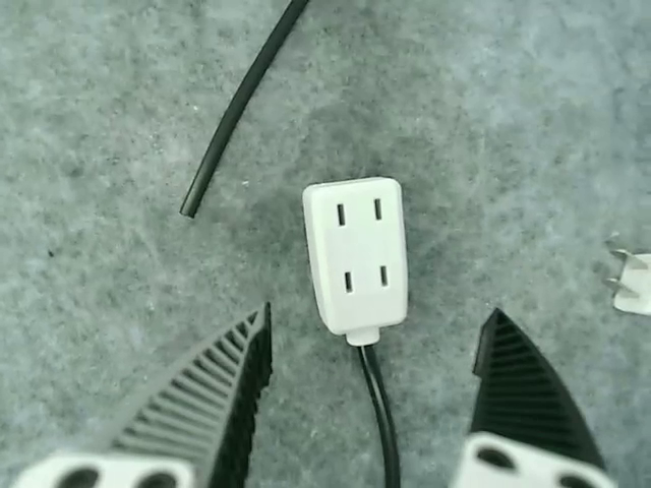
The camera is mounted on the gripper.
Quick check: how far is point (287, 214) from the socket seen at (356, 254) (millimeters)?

33

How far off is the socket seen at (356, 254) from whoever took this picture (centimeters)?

14.6

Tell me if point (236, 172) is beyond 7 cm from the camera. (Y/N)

Y.

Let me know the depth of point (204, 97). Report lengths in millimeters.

160

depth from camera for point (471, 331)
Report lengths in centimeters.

17.6

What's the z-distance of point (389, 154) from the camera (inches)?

6.7

